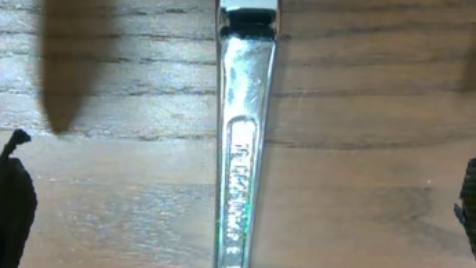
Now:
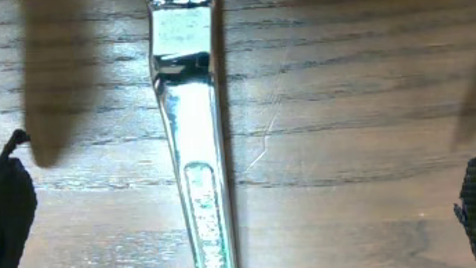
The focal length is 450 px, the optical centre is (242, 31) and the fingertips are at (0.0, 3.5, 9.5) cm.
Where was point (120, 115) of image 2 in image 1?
[162, 67]
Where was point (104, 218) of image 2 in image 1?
[127, 169]
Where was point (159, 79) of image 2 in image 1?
[224, 32]
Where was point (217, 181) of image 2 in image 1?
[257, 138]
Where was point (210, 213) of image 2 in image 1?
[243, 169]
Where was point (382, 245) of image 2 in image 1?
[389, 208]
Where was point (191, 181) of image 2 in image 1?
[231, 136]
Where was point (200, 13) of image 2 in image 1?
out of view
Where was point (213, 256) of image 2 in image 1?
[236, 211]
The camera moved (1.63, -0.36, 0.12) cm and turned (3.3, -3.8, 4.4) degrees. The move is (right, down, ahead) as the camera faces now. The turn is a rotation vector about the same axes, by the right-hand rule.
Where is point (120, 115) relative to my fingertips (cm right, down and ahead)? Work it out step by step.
In image 1: (162, 67)
Lens distortion: small
With the camera's turn undone = (162, 67) rotated by (-3.3, 3.8, -4.4) degrees = (196, 98)
Parallax in x = 196 − 120 = 76 px
Pixels from centre = 196 − 242 = -46 px
Depth = (focal length × move right − pixels from centre × move ahead) / parallax = (450 × 1.63 − (-46) × 0.12) / 76 = (733.5 − (-5.52)) / 76 = 739.02 / 76 = 9.7 cm
Right of the camera = (x − centre x) × depth / focal length = (120 − 242) × 9.7 / 450 = -2.6 cm
Down from the camera = (y − centre y) × depth / focal length = (115 − 31) × 9.7 / 450 = 1.8 cm
From the fingertips = (right, down, depth) − fingertips = (-2.6, 1.8, 9.7) − (0.0, 3.5, 9.5) = (-2.6, -1.7, 0.2) cm
Would closing now pinch that exact spot? maybe
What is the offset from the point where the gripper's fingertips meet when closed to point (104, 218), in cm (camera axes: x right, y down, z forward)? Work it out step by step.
In image 1: (127, 169)
Lens distortion: small
With the camera's turn undone = (127, 169) rotated by (-3.3, 3.8, -4.4) degrees = (168, 203)
Parallax in x = 168 − 104 = 64 px
Pixels from centre = 168 − 242 = -74 px
Depth = (focal length × move right − pixels from centre × move ahead) / parallax = (450 × 1.63 − (-74) × 0.12) / 64 = (733.5 − (-8.88)) / 64 = 742.38 / 64 = 11.6 cm
Right of the camera = (x − centre x) × depth / focal length = (104 − 242) × 11.6 / 450 = -3.6 cm
Down from the camera = (y − centre y) × depth / focal length = (218 − 31) × 11.6 / 450 = 4.8 cm
From the fingertips = (right, down, depth) − fingertips = (-3.6, 4.8, 11.6) − (0.0, 3.5, 9.5) = (-3.6, 1.3, 2.1) cm
Would closing now pinch that exact spot? no
